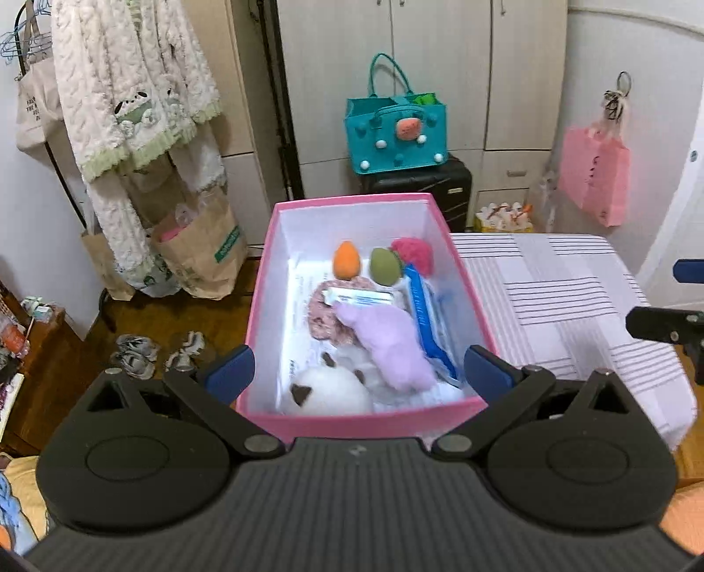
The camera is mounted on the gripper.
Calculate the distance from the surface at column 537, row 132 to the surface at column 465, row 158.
About 34.4 centimeters

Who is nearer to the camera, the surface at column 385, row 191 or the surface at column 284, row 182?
The surface at column 385, row 191

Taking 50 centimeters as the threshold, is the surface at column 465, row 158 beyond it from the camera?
Yes

